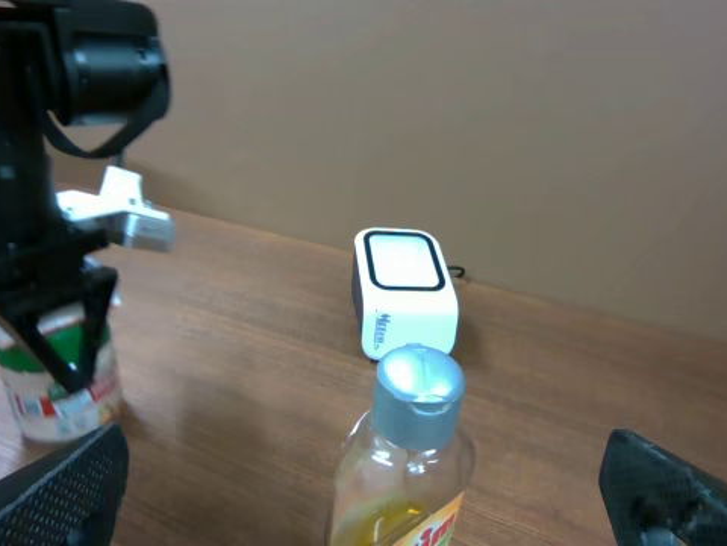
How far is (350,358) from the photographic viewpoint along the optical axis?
45.3 centimetres

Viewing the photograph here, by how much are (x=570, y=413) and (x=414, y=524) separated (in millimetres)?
284

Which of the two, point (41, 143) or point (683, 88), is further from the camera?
point (683, 88)

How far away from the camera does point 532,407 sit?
418mm

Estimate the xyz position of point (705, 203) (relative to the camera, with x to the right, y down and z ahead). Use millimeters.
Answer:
(360, -73, 512)

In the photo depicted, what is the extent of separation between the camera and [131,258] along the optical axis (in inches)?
23.44

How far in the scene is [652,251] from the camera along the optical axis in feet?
1.799

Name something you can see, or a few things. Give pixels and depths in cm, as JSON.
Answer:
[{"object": "jar", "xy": [70, 401], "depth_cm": 31.7}]

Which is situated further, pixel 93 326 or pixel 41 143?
pixel 93 326

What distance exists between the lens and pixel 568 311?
58.3cm

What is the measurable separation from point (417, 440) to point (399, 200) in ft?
1.616

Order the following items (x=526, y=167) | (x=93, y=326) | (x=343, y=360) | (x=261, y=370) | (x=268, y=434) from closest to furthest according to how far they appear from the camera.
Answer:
(x=93, y=326) → (x=268, y=434) → (x=261, y=370) → (x=343, y=360) → (x=526, y=167)

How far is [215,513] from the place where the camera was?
0.295 metres

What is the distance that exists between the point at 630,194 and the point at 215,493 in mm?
501

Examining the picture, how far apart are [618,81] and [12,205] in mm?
534

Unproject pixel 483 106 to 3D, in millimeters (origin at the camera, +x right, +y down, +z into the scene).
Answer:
(137, -188, 556)

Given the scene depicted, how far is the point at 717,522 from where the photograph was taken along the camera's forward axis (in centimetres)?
6.5

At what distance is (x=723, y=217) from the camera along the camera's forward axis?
0.511 m
